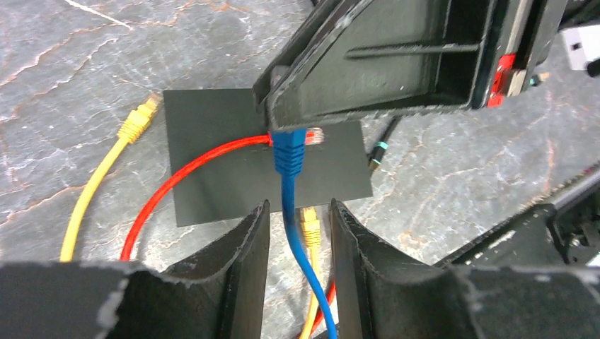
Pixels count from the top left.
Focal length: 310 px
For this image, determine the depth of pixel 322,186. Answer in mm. approx. 250 millimeters
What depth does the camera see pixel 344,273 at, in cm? approx. 8.6 centimeters
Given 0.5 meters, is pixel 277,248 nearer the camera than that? yes
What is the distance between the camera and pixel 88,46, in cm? approx. 23.1 centimeters
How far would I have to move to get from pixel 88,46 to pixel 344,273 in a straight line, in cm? approx. 26.0 centimeters
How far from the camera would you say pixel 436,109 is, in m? approx. 0.118 meters
